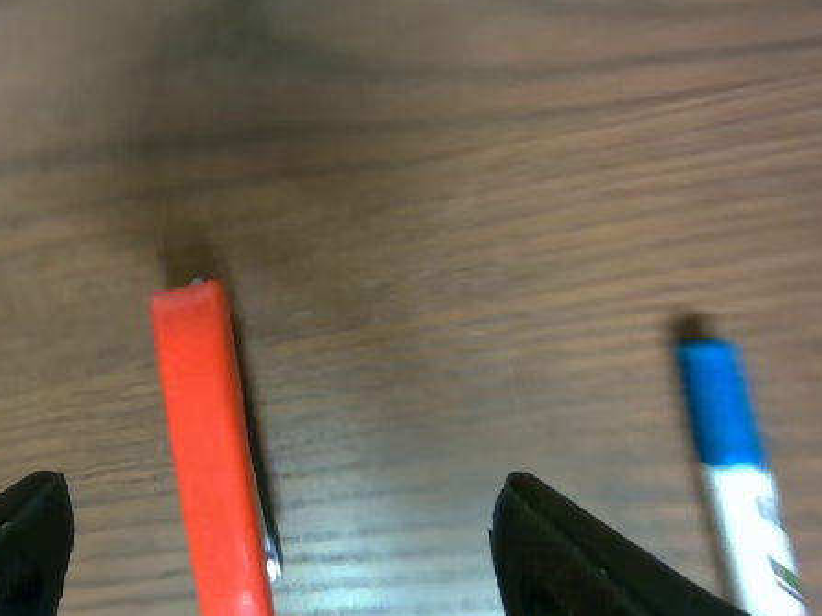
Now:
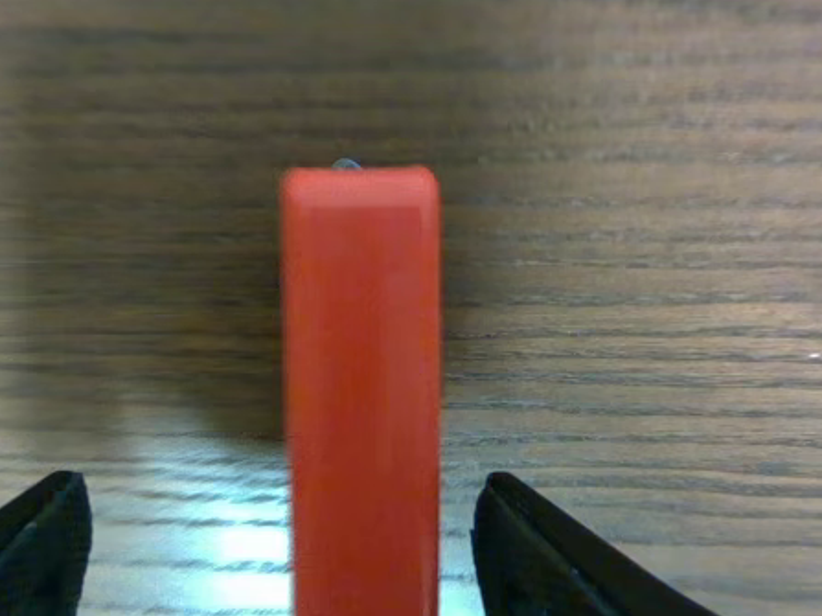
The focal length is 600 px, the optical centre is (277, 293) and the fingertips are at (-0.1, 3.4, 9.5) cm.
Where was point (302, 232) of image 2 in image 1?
[161, 324]
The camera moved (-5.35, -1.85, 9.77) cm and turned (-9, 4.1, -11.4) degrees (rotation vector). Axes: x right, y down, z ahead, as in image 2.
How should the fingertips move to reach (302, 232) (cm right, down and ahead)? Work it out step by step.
In image 1: (161, 324)
Lens distortion: small
Without the rotation = (161, 324) rotated by (9, -4.1, 11.4) degrees = (120, 201)
Parallax in x = 120 - 302 = -182 px
Pixels from centre = 120 - 277 = -157 px
Depth = (focal length · move right - pixels from centre · move ahead) / parallax = (600 · (-5.35) - (-157) · 9.77) / (-182) = (-3210 - (-1533.89)) / (-182) = -1676.11 / (-182) = 9.2 cm
Right of the camera = (x - centre x) · depth / focal length = (302 - 277) · 9.2 / 600 = 0.4 cm
Down from the camera = (y - centre y) · depth / focal length = (232 - 293) · 9.2 / 600 = -0.9 cm
Offset = (right, down, depth) - fingertips = (0.4, -0.9, 9.2) - (-0.1, 3.4, 9.5) = (0.5, -4.3, -0.3) cm
Would the fingertips close on that exact spot? no
